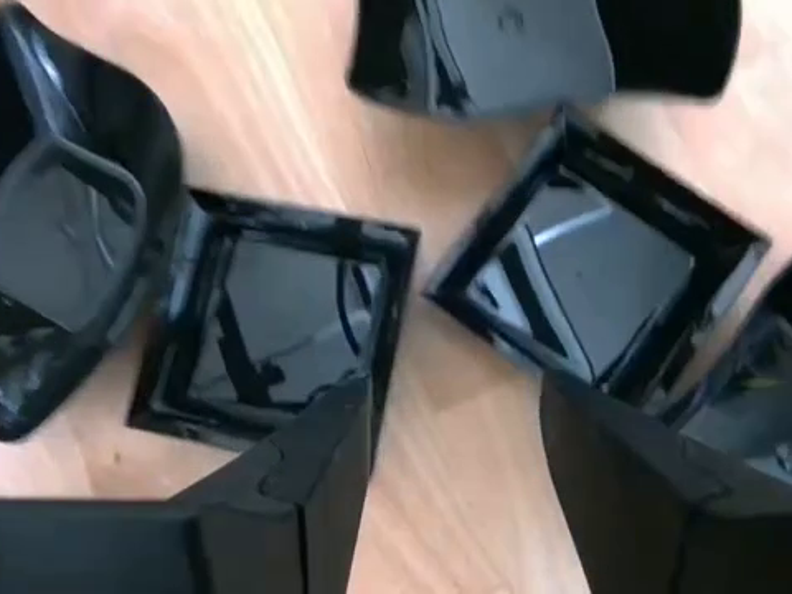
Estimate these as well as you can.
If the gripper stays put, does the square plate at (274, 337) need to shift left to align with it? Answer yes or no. No
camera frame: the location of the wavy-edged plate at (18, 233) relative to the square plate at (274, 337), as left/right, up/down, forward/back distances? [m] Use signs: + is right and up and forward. -0.057, 0.026, -0.018
